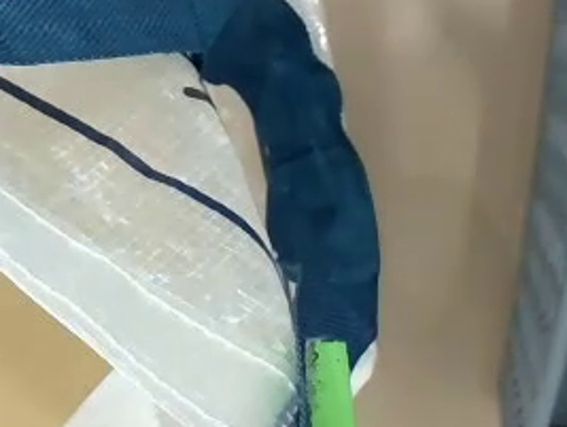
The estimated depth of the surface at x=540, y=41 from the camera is 0.305 m.
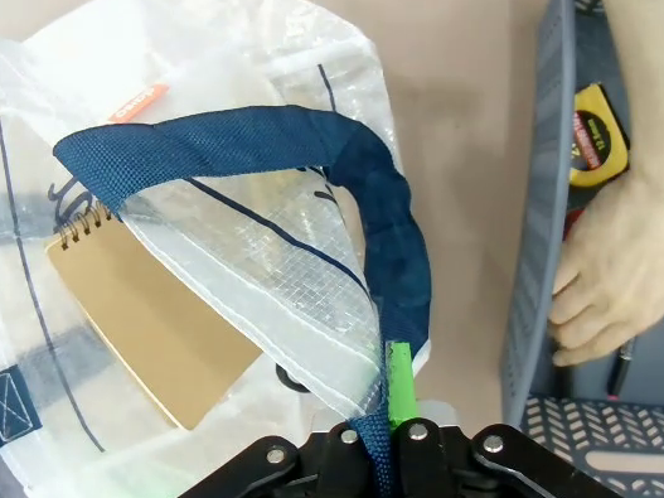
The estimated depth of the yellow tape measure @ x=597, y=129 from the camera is 0.261 m.
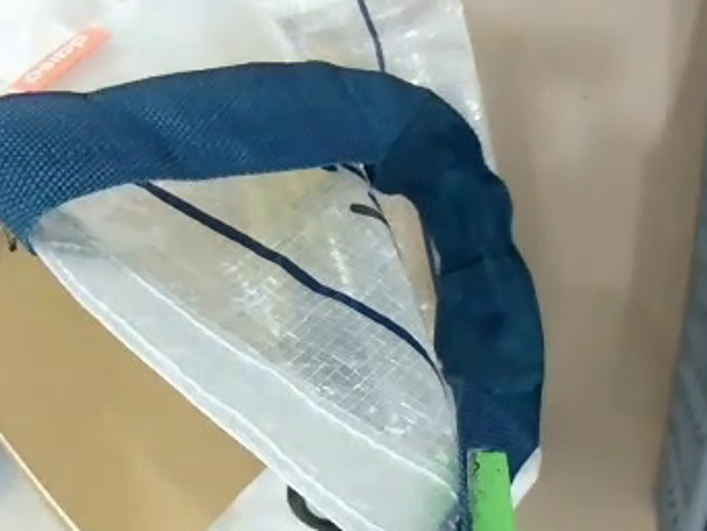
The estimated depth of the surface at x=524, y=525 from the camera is 0.337 m.
